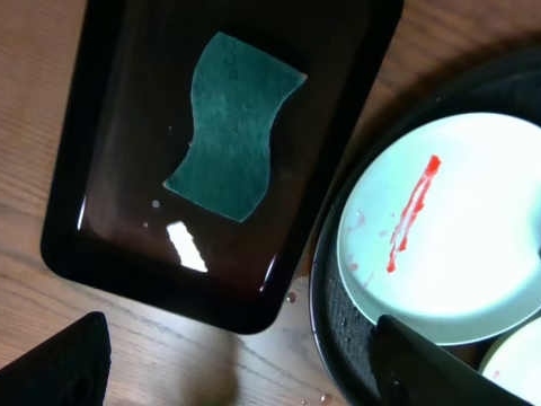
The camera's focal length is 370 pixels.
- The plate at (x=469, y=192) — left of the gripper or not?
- No.
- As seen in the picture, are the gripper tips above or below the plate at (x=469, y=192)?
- Below.
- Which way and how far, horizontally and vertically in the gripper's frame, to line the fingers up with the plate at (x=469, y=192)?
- Right 17.9cm, down 4.4cm.
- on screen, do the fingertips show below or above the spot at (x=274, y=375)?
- Above.
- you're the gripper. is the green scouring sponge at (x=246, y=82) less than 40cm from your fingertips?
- Yes.
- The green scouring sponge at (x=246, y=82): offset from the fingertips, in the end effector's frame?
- Right 0.4cm, up 3.7cm, forward 18.4cm.
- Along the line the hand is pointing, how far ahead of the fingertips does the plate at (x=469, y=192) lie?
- Approximately 18.7cm.
